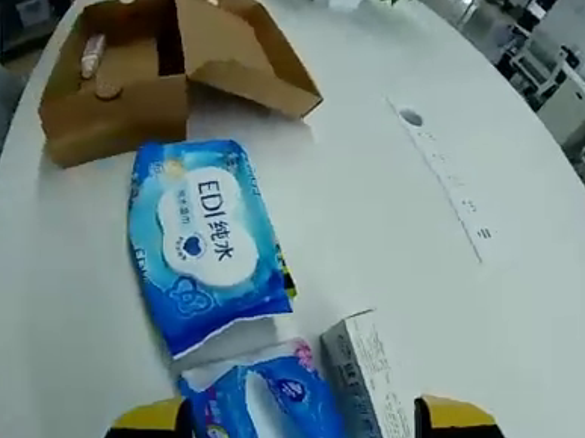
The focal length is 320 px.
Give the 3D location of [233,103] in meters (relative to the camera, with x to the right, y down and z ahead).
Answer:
(-0.076, -0.151, 0.390)

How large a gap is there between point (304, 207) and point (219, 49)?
0.231 m

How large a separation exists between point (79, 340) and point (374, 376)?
0.238m

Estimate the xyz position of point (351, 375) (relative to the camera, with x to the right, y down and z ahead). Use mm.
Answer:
(42, 111, 205)

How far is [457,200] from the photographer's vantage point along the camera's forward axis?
0.390 metres

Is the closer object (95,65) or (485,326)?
(485,326)

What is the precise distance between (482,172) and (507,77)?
3.374 metres

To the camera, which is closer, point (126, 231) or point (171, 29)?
point (126, 231)

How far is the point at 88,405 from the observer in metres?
0.184

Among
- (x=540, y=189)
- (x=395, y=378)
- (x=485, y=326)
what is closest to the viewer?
(x=395, y=378)

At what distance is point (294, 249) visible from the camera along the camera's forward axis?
297 millimetres

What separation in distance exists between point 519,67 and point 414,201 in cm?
313.1

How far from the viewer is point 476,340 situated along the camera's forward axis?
0.287 metres

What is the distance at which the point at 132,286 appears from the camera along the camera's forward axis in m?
0.246

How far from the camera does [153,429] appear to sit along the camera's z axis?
76mm

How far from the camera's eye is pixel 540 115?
84.83 inches

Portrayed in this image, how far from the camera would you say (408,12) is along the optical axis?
2.749 ft

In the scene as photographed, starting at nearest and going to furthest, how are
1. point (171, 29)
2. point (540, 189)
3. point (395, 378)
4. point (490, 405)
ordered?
point (395, 378)
point (490, 405)
point (171, 29)
point (540, 189)

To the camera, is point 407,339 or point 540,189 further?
point 540,189

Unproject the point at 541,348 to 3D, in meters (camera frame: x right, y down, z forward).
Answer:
(0.332, 0.158, 0.300)

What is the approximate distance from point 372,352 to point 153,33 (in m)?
0.565

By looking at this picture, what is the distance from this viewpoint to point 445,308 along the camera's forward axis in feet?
0.981

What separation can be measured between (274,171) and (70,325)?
255 mm
